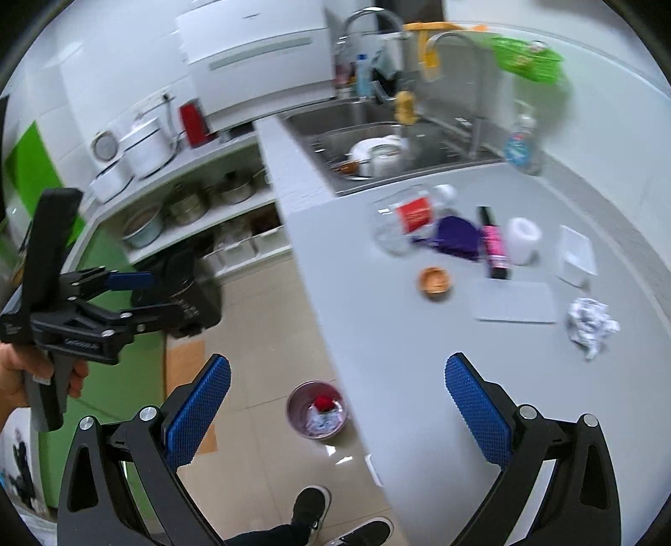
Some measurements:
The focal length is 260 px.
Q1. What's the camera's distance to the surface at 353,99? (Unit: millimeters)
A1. Approx. 932 millimeters.

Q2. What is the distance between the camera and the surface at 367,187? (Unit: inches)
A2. Approx. 16.1 inches.

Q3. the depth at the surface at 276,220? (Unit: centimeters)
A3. Approx. 148.3 centimeters.

